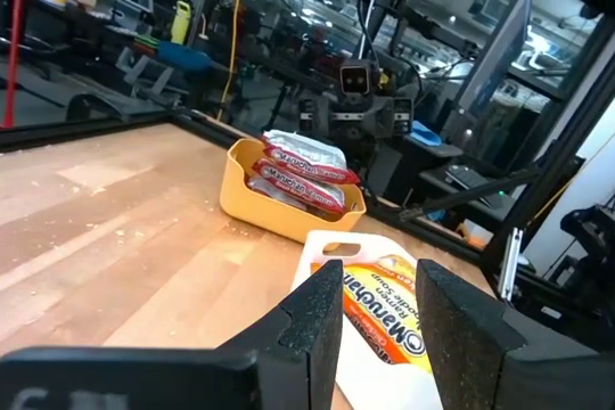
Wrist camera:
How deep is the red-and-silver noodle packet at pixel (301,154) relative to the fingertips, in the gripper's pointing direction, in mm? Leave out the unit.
399
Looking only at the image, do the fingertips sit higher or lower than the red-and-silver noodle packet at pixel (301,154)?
Lower.
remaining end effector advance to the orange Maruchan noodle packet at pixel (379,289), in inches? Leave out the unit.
7.7
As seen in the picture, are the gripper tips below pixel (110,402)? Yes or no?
No.
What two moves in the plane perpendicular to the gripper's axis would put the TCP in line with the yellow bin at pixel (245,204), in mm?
left: 142, down: 106
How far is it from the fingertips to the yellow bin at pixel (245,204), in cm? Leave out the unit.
40.7
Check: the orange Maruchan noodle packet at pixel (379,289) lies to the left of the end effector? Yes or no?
No.
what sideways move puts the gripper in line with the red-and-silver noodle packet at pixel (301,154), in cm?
left: 6.9
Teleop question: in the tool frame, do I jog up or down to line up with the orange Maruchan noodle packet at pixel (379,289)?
down
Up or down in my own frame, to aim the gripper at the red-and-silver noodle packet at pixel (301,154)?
down
